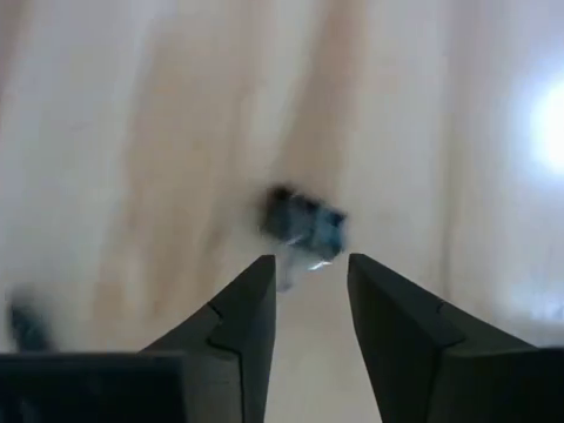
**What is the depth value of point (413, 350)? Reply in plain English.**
The distance from the camera to point (413, 350) comes out to 0.068 meters.

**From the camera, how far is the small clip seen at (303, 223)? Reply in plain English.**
From the viewpoint of this photo, the small clip seen at (303, 223) is 0.153 meters away.

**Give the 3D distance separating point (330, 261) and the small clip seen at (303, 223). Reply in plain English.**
Measured point to point, point (330, 261) and the small clip seen at (303, 223) are 0.021 meters apart.

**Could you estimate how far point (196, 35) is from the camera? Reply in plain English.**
The estimated depth of point (196, 35) from the camera is 0.160 meters.

